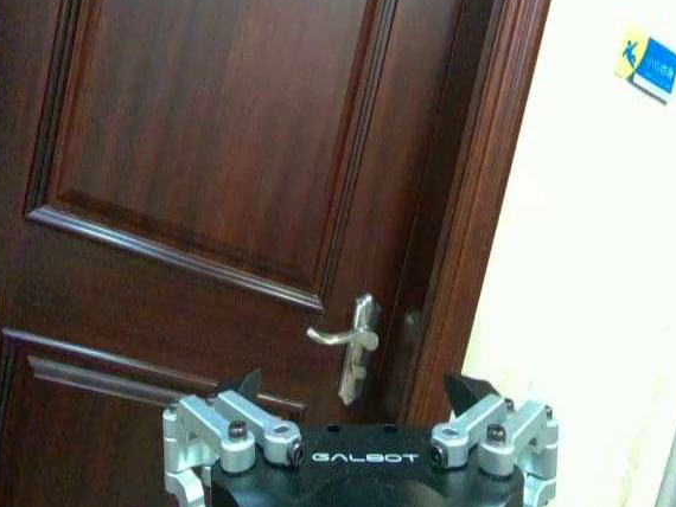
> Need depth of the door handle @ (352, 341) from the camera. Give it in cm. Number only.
60.2
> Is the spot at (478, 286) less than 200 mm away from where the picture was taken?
No
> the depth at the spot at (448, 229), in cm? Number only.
55.6
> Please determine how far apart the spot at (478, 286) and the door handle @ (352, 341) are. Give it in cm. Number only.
19.7
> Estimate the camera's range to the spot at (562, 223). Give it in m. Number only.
0.604
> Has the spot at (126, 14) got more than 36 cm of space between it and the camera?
Yes
